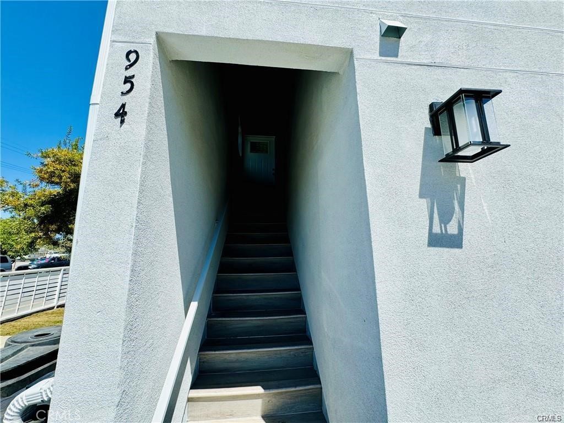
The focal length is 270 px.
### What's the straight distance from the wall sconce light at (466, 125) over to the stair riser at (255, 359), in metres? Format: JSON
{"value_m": 1.905}

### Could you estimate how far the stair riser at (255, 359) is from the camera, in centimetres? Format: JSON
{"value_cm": 194.0}

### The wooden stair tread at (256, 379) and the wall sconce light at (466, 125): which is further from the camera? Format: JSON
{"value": "wooden stair tread"}

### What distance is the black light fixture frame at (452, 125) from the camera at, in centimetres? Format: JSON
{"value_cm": 118.9}

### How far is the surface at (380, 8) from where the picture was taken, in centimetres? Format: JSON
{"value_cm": 136.7}

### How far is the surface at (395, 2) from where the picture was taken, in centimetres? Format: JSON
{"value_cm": 137.2}

